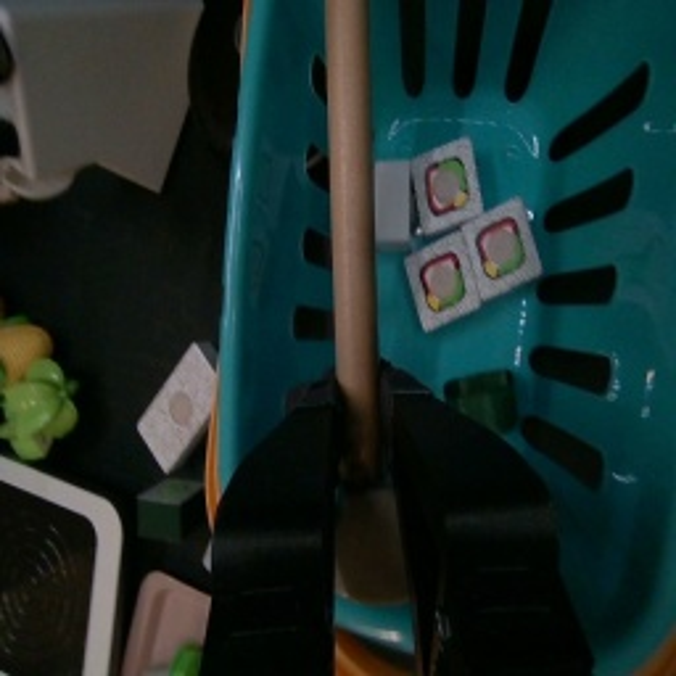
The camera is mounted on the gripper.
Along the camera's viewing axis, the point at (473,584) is 2.8 in out.
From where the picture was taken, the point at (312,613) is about 2.7 in away.
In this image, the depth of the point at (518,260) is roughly 9.9 in.
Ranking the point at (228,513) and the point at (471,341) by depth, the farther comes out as the point at (471,341).
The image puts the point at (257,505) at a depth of 2.9 in.
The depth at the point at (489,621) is 2.6 in.
